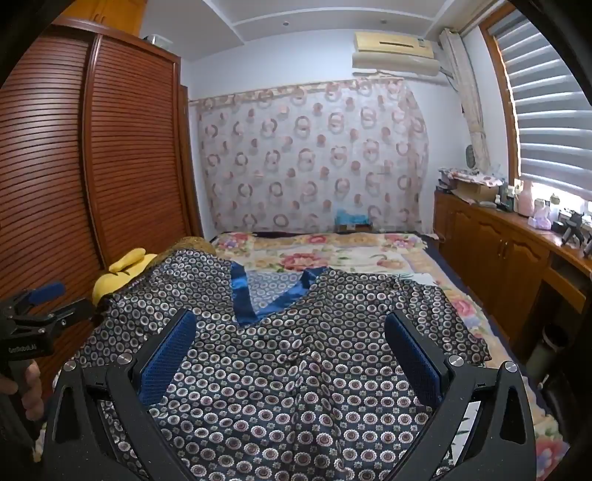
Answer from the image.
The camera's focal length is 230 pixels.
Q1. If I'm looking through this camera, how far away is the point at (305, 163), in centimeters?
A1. 201.4 centimeters

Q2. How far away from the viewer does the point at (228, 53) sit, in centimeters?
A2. 170.5 centimeters

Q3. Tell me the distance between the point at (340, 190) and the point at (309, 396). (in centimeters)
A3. 201.2 centimeters

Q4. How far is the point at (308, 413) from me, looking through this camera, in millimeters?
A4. 179 millimeters

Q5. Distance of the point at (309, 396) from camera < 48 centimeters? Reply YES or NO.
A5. YES

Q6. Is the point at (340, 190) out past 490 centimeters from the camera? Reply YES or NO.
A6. NO

